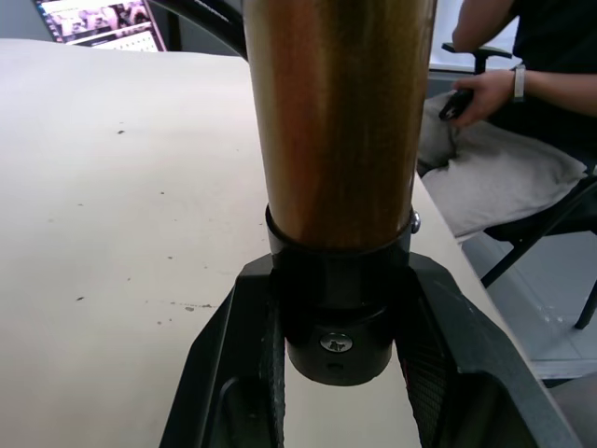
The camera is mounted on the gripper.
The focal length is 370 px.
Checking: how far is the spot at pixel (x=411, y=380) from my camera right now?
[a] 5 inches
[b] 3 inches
b
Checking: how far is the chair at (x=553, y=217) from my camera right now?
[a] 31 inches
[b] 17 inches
a
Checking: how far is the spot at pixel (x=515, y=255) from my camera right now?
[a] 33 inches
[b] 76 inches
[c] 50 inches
a
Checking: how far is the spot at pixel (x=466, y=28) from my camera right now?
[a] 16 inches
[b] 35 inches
b
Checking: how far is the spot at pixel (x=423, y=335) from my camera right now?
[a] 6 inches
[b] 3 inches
b
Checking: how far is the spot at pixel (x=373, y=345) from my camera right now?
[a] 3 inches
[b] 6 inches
a
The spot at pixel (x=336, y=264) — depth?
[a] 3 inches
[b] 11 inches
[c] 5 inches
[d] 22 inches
a
